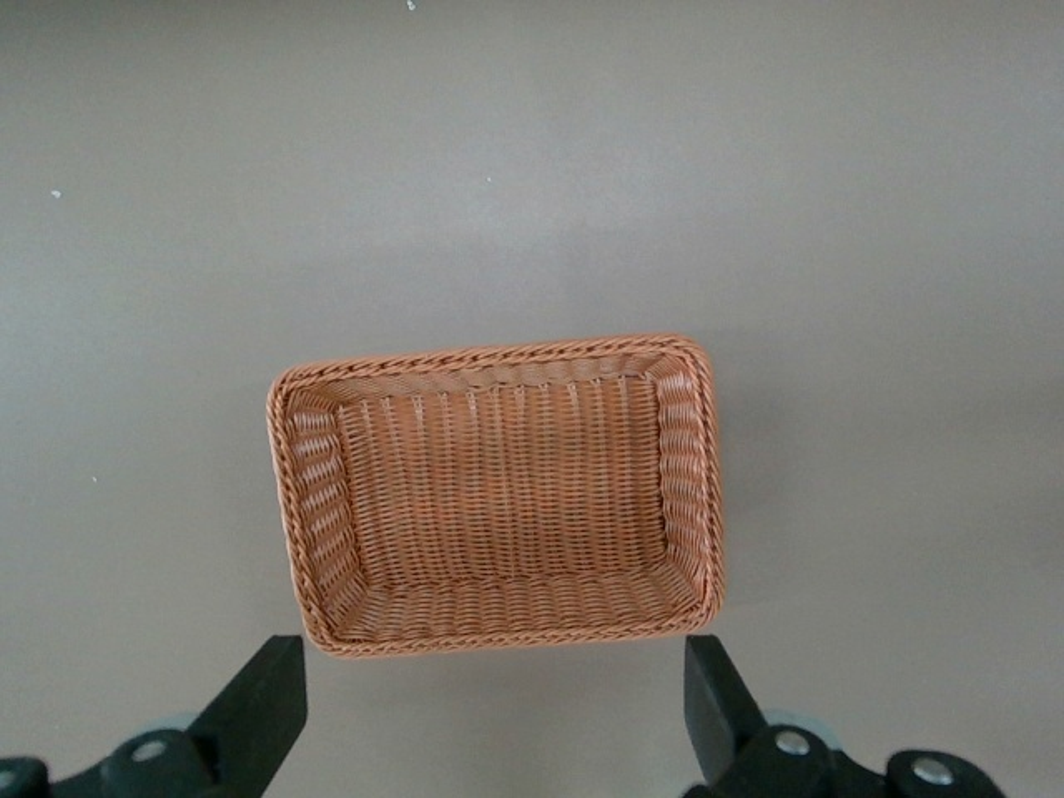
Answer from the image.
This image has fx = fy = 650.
[request] Tell me how far into the scene the brown basket sits, measured from the camera. [cm] Roughly is fine.
[reply] 56 centimeters
[request] What's the brown basket's width, in cm? Roughly is fine.
[reply] 24 centimeters
[request] Figure out the length of the brown basket. [cm] Roughly is fine.
[reply] 34 centimeters
